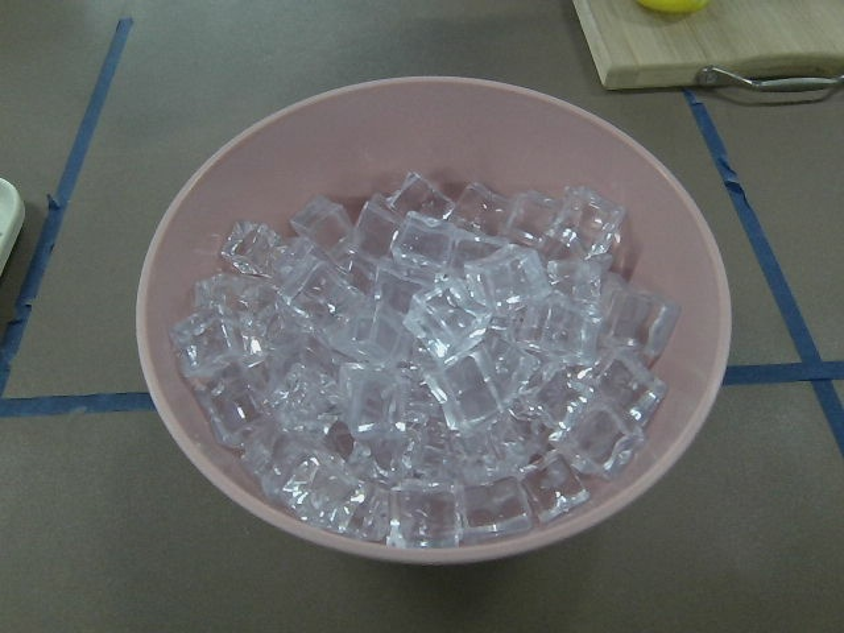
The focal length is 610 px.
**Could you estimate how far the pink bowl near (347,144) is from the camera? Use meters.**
It's about 0.280 m away.

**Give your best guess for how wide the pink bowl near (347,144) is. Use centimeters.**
Somewhere near 19.7 cm.

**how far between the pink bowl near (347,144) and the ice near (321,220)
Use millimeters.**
My estimate is 38 mm.

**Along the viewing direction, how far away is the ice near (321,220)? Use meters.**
Somewhere near 0.274 m.

